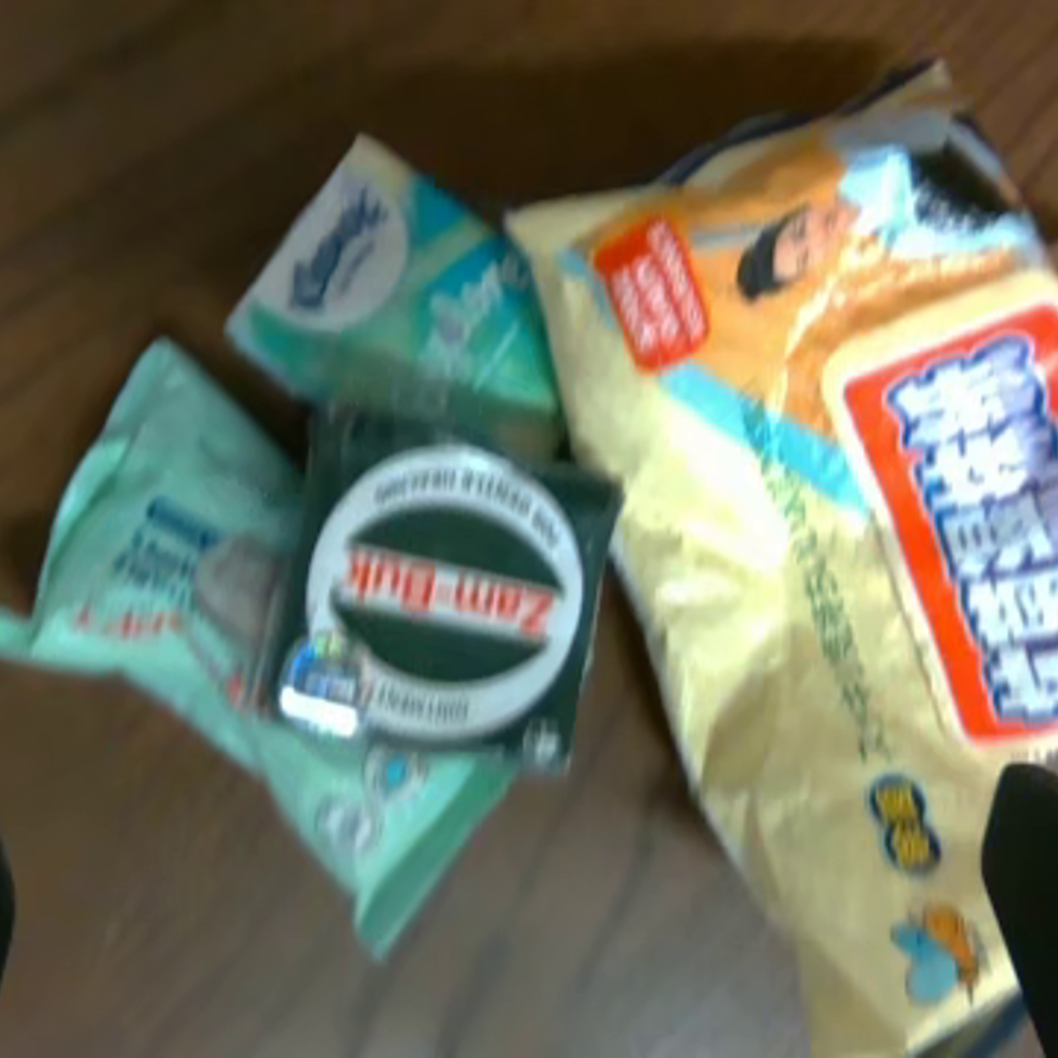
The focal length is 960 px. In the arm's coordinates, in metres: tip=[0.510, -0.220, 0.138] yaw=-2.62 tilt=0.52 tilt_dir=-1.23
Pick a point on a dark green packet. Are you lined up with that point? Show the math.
Dark green packet: pixel (439, 601)
Where the gripper would land: (426, 743)
Offset right in the picture ≈ 0.003 m
Offset up in the picture ≈ 0.027 m
Picture right, in the arm's axes = (cos(yaw), sin(yaw)) = (cos(-2.62), sin(-2.62)) = (-0.867, -0.498)
Picture up, in the arm's axes = (-sin(yaw), cos(yaw)) = (0.498, -0.867)
Move = offset right × picture right + offset up × picture up = 0.003 × (-0.867, -0.498) + 0.027 × (0.498, -0.867) = (0.011, -0.025) m
Goal = tip + move = (0.510, -0.220) + (0.011, -0.025) = (0.521, -0.245) m
Distance to move = √(0.011² + (-0.025)²) = 0.027 m
Lined up (within 0.02 m)? 0.027 ≥ 0.02, so no
